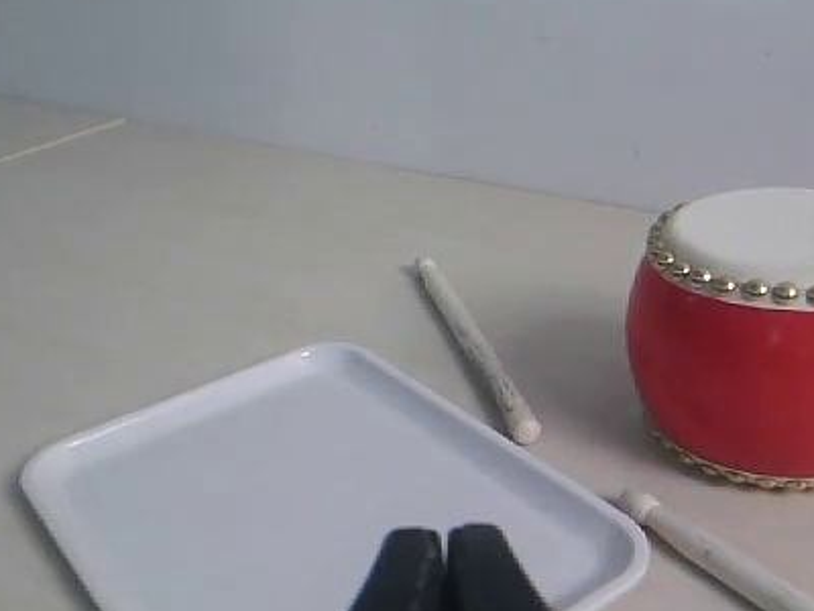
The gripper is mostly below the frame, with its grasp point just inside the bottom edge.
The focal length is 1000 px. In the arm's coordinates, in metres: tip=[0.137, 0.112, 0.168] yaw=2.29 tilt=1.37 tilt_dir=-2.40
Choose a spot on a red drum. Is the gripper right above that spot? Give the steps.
Red drum: at (784, 337)
Where the gripper would land: below the image
Error right in the image ≈ 0.138 m
Error up in the image ≈ 0.261 m
Image right, in the arm's axes = (cos(yaw), sin(yaw)) = (cos(2.29), sin(2.29)) = (-0.659, 0.752)
Image up, in the arm's axes = (-sin(yaw), cos(yaw)) = (-0.752, -0.659)
Move = error right × image right + error up × image up = 0.138 × (-0.659, 0.752) + 0.261 × (-0.752, -0.659) = (-0.287, -0.068) m
New position = tip + move = (0.137, 0.112) + (-0.287, -0.068) = (-0.150, 0.044) m
Length of the move = √((-0.287)² + (-0.068)²) = 0.295 m
Lined up (within 0.02 m)? 0.295 ≥ 0.02, so no
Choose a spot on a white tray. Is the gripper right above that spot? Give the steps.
White tray: at (298, 514)
Where the gripper would land: below the image
Error right in the image ≈ -0.070 m
Error up in the image ≈ 0.261 m
Image right, in the arm's axes = (cos(yaw), sin(yaw)) = (cos(2.29), sin(2.29)) = (-0.659, 0.752)
Image up, in the arm's axes = (-sin(yaw), cos(yaw)) = (-0.752, -0.659)
Move = error right × image right + error up × image up = -0.070 × (-0.659, 0.752) + 0.261 × (-0.752, -0.659) = (-0.150, -0.225) m
New position = tip + move = (0.137, 0.112) + (-0.150, -0.225) = (-0.013, -0.113) m
Length of the move = √((-0.150)² + (-0.225)²) = 0.270 m
Lined up (within 0.02 m)? 0.270 ≥ 0.02, so no
